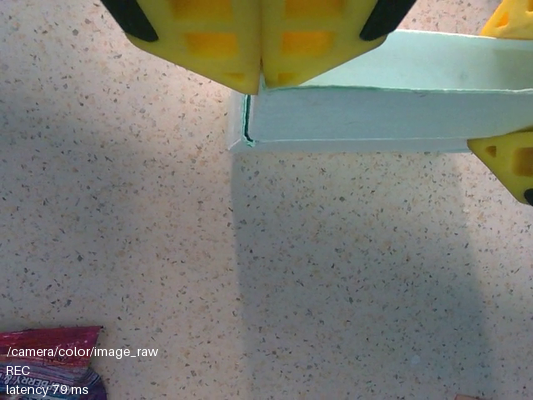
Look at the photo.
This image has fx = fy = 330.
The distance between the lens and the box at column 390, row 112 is 10.5 cm.
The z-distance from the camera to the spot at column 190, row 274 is 22.3 cm.
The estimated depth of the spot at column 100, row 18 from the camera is 20.3 cm.
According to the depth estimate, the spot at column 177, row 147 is 21.5 cm from the camera.
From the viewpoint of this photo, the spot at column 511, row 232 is 24.6 cm away.
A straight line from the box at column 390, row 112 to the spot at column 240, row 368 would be 20.6 cm long.
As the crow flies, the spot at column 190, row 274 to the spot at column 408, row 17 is 23.3 cm.
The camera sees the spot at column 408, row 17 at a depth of 22.4 cm.
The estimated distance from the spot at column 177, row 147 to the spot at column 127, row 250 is 7.6 cm.
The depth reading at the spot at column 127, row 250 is 21.7 cm.
